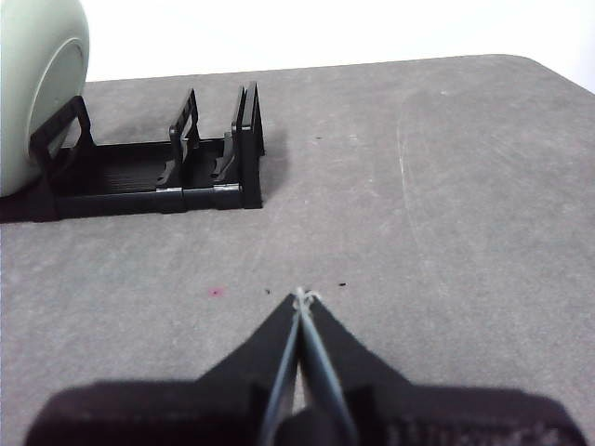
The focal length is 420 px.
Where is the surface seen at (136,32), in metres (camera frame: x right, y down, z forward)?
(-0.264, -0.296, 0.659)

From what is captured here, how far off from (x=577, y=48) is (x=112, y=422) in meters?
0.864

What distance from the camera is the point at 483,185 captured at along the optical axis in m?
0.386

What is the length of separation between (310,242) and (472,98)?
36.1cm

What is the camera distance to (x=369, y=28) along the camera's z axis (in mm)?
670

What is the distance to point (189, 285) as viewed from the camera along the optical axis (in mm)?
298

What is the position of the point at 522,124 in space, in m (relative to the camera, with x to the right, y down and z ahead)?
(0.249, -0.111, 0.484)

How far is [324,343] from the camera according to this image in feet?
0.312

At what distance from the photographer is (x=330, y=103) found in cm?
57.2

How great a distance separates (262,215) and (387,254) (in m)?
0.116

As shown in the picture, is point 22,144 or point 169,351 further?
point 22,144

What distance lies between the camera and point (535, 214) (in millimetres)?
346

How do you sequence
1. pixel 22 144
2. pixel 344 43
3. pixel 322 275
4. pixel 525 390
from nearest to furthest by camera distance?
pixel 525 390 → pixel 322 275 → pixel 22 144 → pixel 344 43

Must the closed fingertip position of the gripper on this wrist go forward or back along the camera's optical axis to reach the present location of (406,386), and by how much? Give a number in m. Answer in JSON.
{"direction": "back", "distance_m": 0.075}

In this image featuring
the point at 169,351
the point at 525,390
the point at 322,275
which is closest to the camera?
the point at 525,390

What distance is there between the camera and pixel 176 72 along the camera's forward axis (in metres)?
0.701

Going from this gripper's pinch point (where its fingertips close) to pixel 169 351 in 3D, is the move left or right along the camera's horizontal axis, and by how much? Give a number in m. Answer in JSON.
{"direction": "left", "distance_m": 0.081}

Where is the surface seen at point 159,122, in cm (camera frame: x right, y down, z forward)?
(-19.0, -13.0, 54.8)

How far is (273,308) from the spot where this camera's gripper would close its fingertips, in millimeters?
149

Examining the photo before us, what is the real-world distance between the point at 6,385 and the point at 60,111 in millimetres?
242

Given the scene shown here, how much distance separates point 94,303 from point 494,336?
0.259m

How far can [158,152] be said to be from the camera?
449 millimetres

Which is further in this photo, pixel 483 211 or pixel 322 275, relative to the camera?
pixel 483 211

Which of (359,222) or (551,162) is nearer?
(359,222)

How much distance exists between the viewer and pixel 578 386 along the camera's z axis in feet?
0.730

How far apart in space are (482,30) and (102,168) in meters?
0.606

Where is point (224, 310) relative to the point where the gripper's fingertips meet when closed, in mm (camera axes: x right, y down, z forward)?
(-53, 33, 144)
